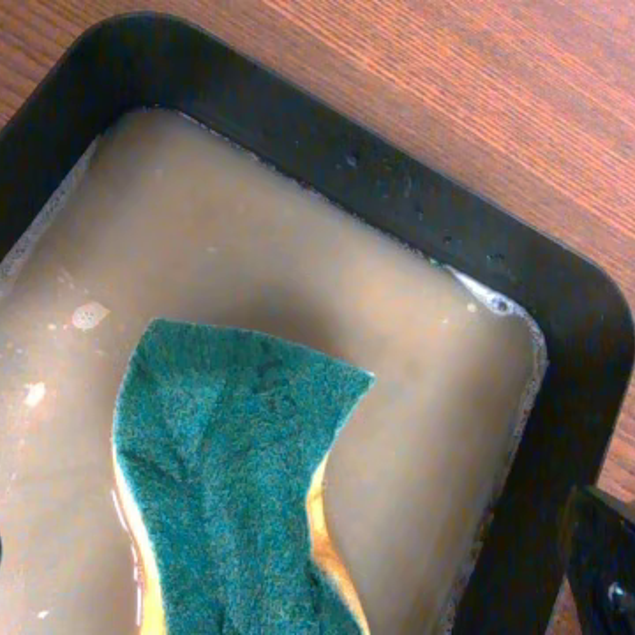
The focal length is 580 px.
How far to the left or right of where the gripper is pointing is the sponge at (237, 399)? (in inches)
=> Left 0.5 inches
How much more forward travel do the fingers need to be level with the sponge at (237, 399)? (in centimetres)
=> 5.9 centimetres
